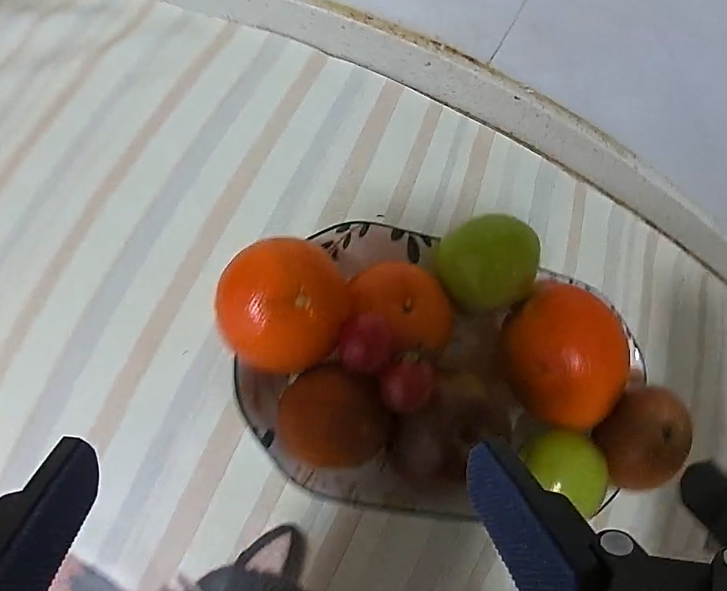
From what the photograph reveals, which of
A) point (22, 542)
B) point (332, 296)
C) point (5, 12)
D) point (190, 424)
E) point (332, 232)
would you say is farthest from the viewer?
point (5, 12)

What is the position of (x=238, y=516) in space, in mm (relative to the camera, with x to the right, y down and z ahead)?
(-65, 121, 241)

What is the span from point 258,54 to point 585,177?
288mm

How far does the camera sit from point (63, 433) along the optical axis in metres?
0.229

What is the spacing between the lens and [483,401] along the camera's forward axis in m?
0.229

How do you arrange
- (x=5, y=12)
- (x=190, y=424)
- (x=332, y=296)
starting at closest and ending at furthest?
1. (x=332, y=296)
2. (x=190, y=424)
3. (x=5, y=12)

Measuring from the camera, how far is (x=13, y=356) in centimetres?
23.4

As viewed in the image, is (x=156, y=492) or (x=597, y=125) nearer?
(x=156, y=492)

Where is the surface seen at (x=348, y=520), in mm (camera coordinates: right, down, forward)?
(-5, 127, 255)

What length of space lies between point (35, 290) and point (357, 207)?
0.706 ft

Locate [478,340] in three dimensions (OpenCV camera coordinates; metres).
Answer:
(0.073, 0.028, 0.301)

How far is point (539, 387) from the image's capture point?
247mm

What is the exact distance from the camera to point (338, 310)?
223 mm

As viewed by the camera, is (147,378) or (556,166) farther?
(556,166)

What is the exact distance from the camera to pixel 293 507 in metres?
0.250

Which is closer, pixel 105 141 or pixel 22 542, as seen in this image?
pixel 22 542

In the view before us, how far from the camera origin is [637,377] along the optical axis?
302mm

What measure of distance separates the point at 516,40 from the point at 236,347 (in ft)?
0.932

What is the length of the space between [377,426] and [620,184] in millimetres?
307

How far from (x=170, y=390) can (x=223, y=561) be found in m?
0.102

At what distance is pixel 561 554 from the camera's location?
0.244 ft

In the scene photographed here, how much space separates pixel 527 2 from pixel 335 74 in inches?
6.30

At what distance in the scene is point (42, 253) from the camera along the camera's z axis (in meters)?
0.257
